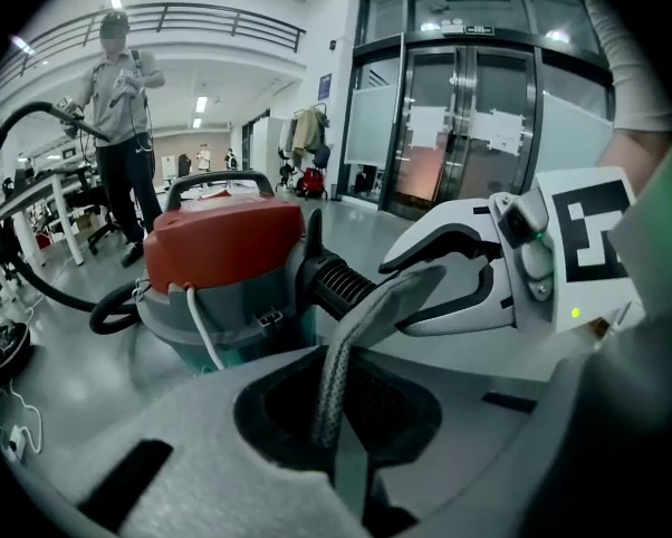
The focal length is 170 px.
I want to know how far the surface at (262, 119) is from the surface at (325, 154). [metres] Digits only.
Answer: 2.25
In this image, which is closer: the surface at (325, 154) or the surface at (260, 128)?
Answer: surface at (325, 154)
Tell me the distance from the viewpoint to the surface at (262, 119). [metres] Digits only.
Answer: 2.81
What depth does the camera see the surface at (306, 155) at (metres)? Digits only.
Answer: 2.69
